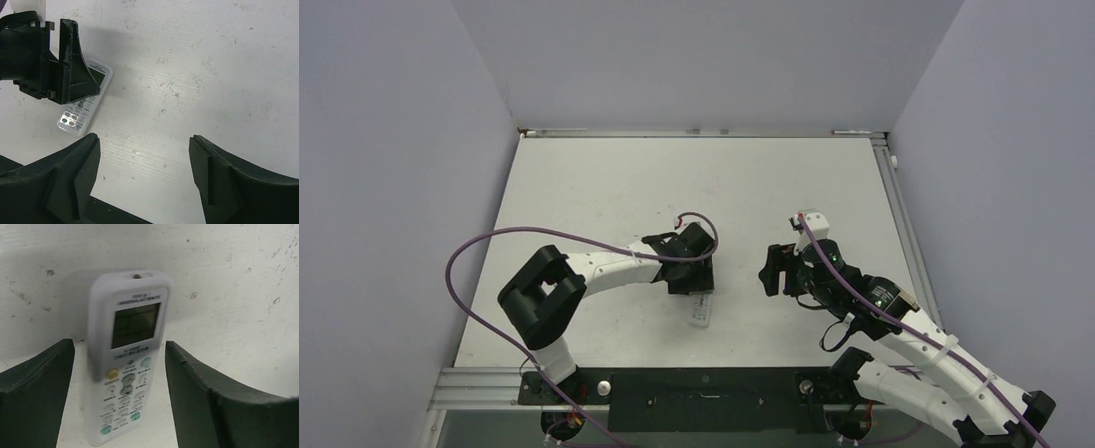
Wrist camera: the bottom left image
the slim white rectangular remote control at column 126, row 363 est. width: 4.5 centimeters.
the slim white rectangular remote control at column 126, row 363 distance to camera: 15.2 centimeters.
